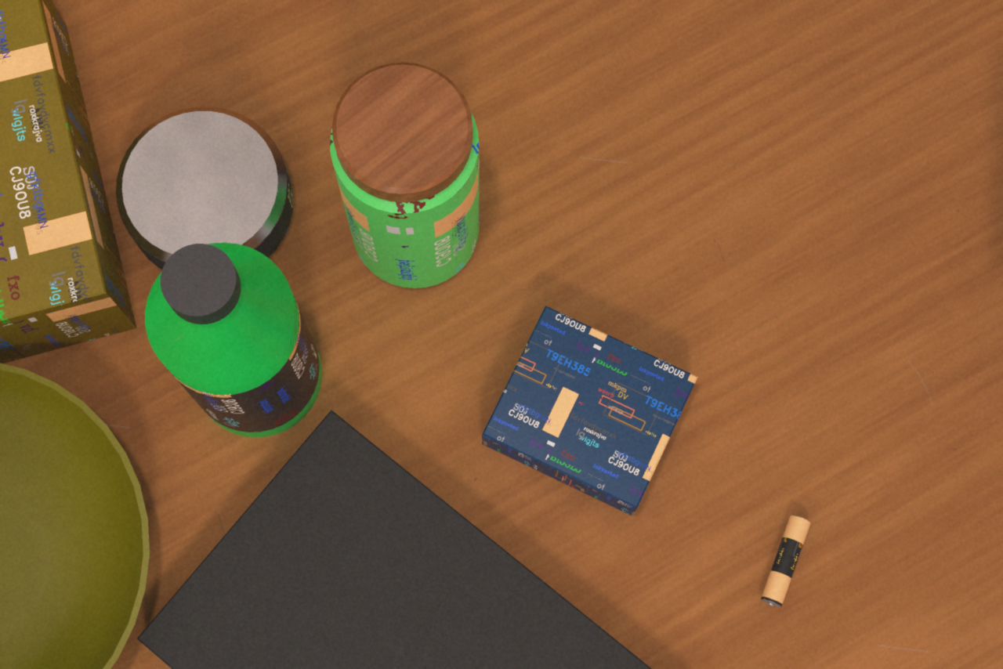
<question>Could you estimate how far the point at column 787, row 553 is from the camera? Measure in m.</question>
<answer>0.75 m.</answer>
<question>What depth does the camera see the can near column 204, row 184 at? Measure in m.</question>
<answer>0.77 m.</answer>
<question>Report the point-to-point distance between the point at column 507, row 297 and the can near column 204, row 184. Measure in m.</question>
<answer>0.16 m.</answer>
<question>quick q: the battery near column 785, row 561 under 1 m from the cam?</question>
<answer>Yes.</answer>
<question>Looking at this photo, is the box near column 588, row 410 or the bottle near column 234, row 338 farther from where the picture was taken?</question>
<answer>The box.</answer>
<question>For the log: distance between the box near column 588, row 410 and the point at column 362, row 635? Measure in m.</question>
<answer>0.15 m.</answer>
<question>What's the camera's distance to the point at column 321, row 599? Measure in m.</question>
<answer>0.73 m.</answer>
<question>For this image, is the point at column 362, row 635 less than 0.96 m away from the camera?</question>
<answer>Yes.</answer>
